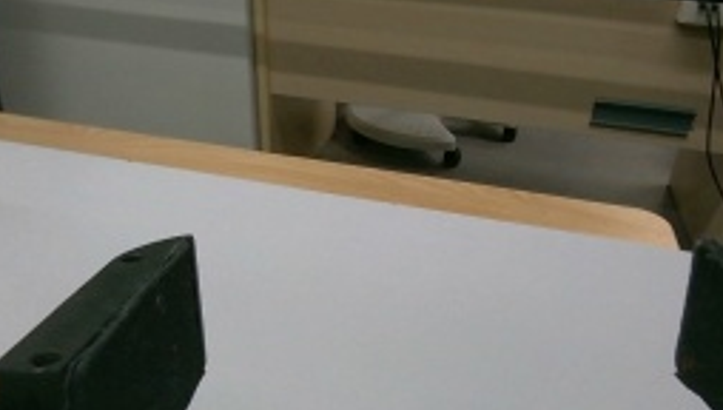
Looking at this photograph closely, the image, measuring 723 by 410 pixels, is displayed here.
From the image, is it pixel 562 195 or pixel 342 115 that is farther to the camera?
pixel 342 115

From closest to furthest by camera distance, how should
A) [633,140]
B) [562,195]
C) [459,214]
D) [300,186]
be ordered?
[459,214], [300,186], [633,140], [562,195]

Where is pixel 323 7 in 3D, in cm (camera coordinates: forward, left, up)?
(139.3, 8.4, 43.8)

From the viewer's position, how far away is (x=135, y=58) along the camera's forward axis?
1.542 meters

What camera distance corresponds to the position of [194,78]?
152.2 cm

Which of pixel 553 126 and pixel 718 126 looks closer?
pixel 718 126

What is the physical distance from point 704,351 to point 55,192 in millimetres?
412

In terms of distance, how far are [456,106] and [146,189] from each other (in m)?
1.082

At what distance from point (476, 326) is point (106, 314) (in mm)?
249

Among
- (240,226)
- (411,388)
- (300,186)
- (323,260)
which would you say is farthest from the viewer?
(300,186)

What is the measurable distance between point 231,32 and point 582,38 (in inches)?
30.50

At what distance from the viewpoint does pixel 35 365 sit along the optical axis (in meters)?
0.065

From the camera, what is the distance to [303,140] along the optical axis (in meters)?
1.821

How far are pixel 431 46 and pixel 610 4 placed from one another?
37.5 cm

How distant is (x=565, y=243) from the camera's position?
0.377 meters

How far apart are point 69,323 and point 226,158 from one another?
457mm

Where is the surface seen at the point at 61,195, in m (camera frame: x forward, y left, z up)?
(0.412, 0.196, 0.006)

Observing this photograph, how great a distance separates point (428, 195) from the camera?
47.3 centimetres

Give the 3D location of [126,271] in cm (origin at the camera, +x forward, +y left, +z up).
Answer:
(8.6, 3.2, -0.9)

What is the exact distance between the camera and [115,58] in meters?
1.557

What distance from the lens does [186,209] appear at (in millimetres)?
399

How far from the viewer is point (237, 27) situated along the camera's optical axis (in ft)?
4.727
